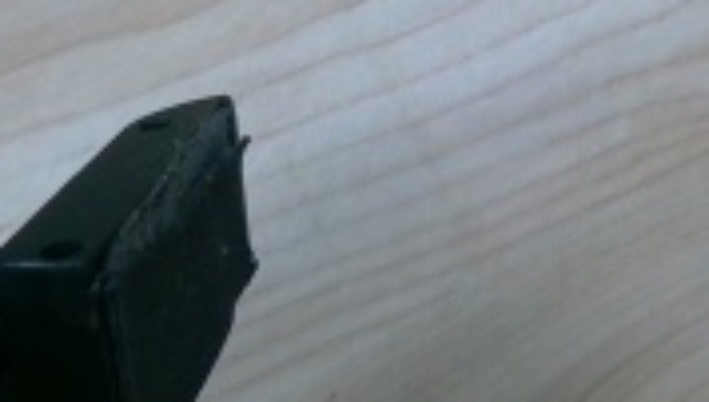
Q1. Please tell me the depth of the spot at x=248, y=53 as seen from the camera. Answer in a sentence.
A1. It's roughly 15.7 cm from the lens.

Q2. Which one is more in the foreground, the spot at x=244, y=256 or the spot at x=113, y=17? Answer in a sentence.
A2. The spot at x=244, y=256 is the nearer one.

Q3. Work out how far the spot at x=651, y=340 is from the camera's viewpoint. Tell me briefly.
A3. Somewhere near 13.3 cm.

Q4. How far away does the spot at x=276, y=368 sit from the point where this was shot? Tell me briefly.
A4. Roughly 13.7 cm.

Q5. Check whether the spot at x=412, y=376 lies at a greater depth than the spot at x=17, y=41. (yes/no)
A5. No

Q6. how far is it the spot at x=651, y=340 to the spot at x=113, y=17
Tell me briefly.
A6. Roughly 10.9 cm in a straight line.

